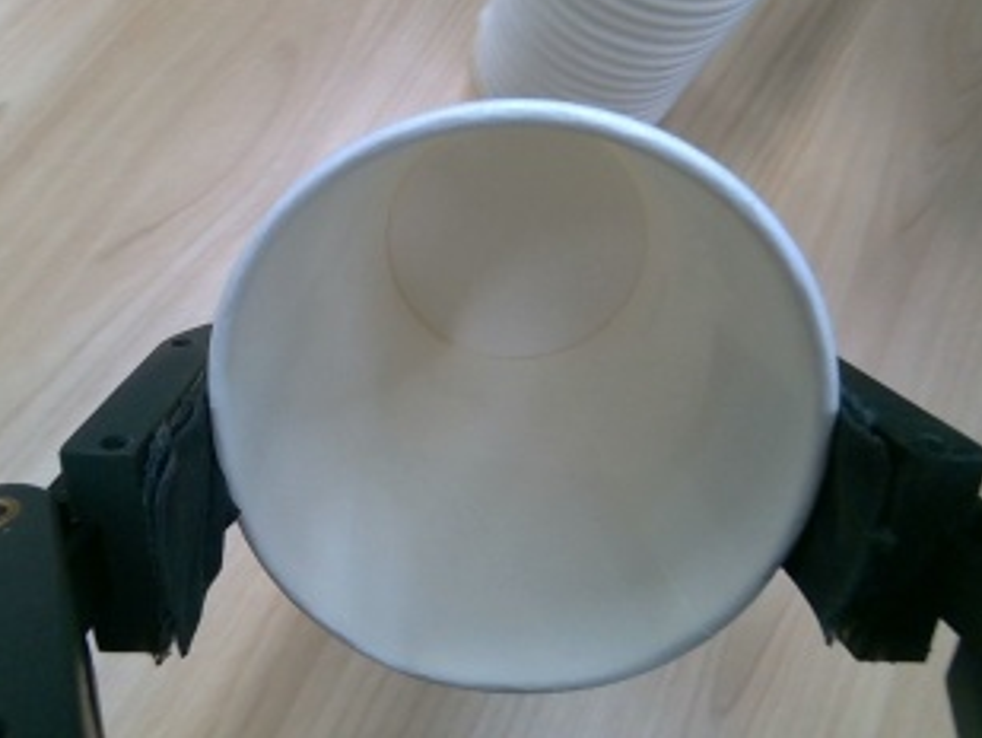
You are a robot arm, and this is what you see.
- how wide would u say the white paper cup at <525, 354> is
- 71 millimetres.
